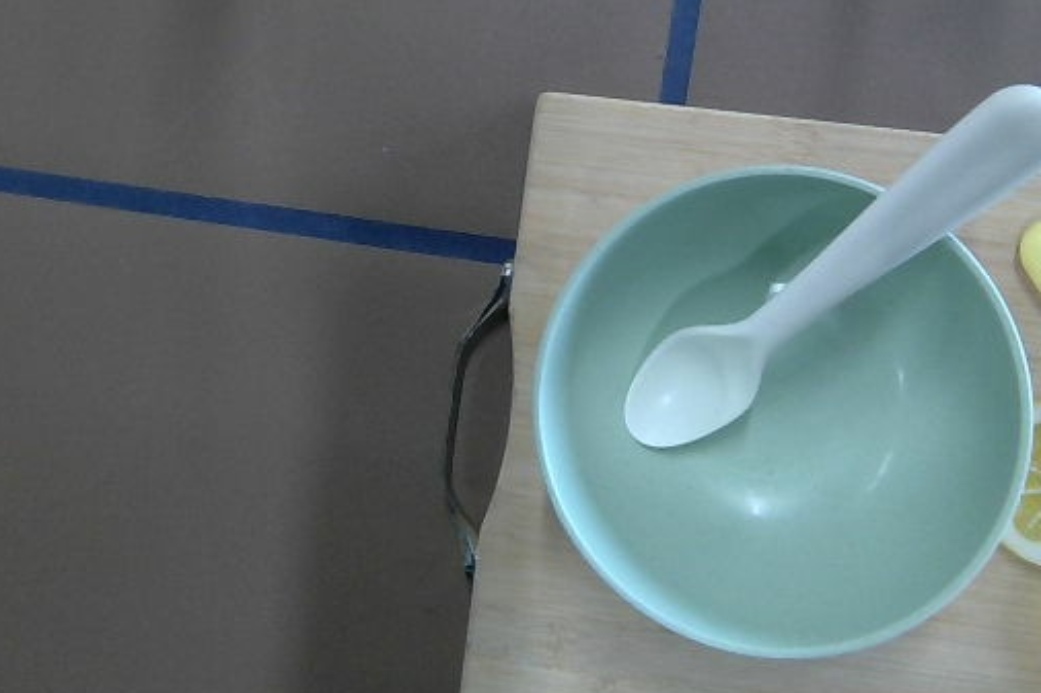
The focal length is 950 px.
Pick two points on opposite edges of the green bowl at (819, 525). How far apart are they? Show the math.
Real size ~ 13.4 cm
Edges: (783, 169), (783, 657)
Size in the image = 657 - 169 = 488 px
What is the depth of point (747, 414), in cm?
31.7
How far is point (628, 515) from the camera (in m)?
0.296
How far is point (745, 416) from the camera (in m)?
0.317
